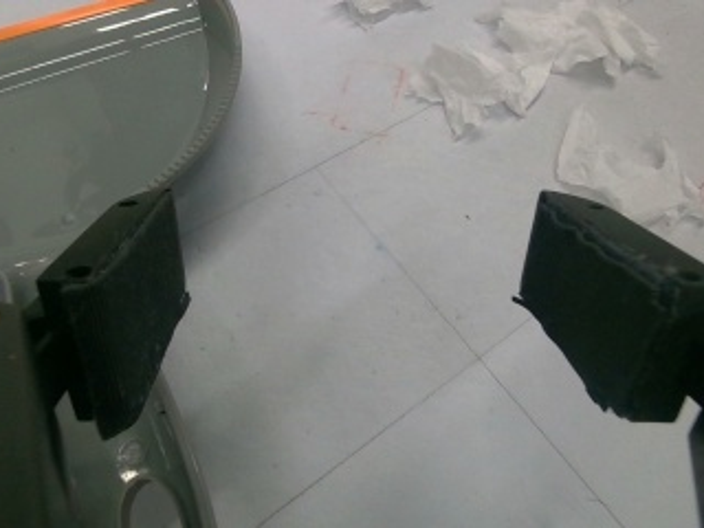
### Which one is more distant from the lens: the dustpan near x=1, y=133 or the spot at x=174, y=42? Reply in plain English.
The farther one is the spot at x=174, y=42.

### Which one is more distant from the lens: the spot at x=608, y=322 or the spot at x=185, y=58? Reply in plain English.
The farther one is the spot at x=185, y=58.

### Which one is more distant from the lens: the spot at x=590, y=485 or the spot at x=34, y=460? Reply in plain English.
The farther one is the spot at x=590, y=485.

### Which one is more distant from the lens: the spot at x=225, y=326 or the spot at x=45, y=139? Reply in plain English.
The farther one is the spot at x=45, y=139.

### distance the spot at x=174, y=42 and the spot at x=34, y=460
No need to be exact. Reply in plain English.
Around 21 centimetres.

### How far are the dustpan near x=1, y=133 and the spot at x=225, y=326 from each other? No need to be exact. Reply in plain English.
About 13 centimetres.

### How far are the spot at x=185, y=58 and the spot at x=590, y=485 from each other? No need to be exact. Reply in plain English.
Roughly 22 centimetres.

